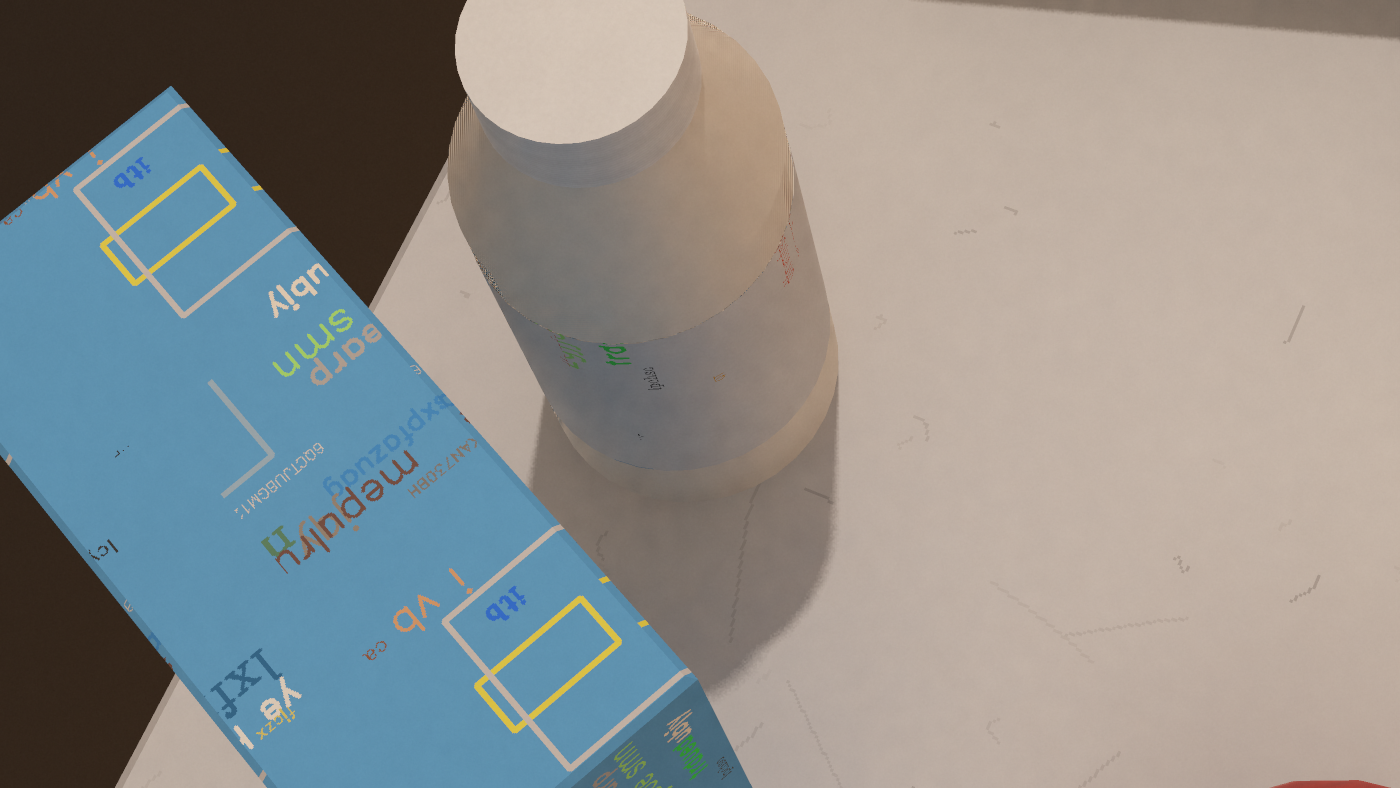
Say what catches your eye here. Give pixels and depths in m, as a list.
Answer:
- bottle [644,238]: 0.396 m

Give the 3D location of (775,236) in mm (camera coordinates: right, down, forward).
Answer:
(10, -22, 414)

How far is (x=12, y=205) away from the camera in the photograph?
30.04 inches

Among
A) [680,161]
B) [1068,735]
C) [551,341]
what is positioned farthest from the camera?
[1068,735]

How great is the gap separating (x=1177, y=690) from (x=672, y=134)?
5.08 inches

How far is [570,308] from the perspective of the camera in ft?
1.33

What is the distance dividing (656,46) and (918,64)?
12.7 centimetres

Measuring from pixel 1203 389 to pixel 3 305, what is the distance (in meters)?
0.23

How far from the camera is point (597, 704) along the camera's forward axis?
0.28 meters

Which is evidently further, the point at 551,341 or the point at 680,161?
the point at 551,341

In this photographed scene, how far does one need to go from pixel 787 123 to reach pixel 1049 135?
4.3 centimetres

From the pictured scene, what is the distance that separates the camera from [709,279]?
15.90 inches

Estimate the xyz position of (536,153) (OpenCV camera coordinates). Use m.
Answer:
(-0.021, -0.030, 0.380)

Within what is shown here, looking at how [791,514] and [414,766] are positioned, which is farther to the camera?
[791,514]

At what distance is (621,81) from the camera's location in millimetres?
378

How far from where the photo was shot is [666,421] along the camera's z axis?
0.44 metres

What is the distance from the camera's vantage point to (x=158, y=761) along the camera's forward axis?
0.47 m

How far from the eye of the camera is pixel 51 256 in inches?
11.92
